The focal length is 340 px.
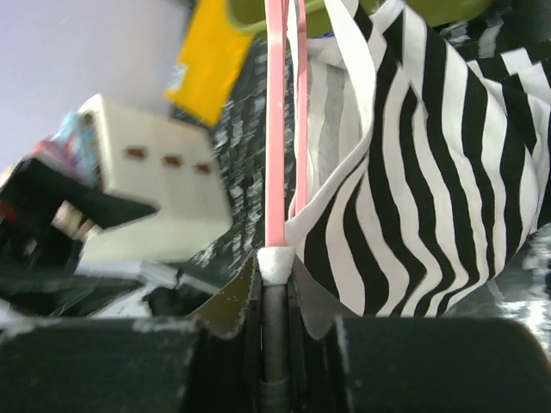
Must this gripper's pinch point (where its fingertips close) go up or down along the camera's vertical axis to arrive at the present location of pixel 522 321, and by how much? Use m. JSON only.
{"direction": "down", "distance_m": 0.111}

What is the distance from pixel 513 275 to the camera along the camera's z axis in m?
0.40

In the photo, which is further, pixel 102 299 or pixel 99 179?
pixel 99 179

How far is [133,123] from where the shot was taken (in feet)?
2.15

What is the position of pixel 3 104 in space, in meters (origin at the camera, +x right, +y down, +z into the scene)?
(-0.556, -0.214, 0.674)

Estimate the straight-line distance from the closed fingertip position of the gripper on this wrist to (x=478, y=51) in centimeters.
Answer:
46.3

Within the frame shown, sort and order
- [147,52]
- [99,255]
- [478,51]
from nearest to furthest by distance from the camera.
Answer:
[478,51] → [99,255] → [147,52]

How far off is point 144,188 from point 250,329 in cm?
57.2

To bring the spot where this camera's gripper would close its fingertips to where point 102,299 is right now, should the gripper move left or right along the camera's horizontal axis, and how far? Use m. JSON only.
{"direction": "left", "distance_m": 0.149}

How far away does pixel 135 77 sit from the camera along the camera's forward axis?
86.9 cm

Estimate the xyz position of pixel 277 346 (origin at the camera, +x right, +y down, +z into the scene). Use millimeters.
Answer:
(0, 39, 95)

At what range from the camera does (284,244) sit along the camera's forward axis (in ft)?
0.39

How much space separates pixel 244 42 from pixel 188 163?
0.999 ft

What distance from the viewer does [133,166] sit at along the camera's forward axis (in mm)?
601

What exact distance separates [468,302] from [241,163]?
492 millimetres

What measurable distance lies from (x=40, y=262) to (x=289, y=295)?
284 millimetres

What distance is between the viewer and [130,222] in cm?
35.8

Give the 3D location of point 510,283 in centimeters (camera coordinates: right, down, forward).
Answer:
(27.8, 8.8, 40.0)

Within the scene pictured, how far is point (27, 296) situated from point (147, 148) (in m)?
0.43

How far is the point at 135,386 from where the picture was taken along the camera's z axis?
29 mm

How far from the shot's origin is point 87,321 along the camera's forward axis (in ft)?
0.11

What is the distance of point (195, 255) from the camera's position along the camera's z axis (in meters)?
0.80

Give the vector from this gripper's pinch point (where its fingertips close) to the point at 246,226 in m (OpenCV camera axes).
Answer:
(-0.065, 0.015, 0.546)

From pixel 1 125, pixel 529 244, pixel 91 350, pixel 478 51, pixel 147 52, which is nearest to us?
pixel 91 350

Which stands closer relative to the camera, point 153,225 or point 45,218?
point 45,218

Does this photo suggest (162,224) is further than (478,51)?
Yes

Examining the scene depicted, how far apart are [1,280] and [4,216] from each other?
66 millimetres
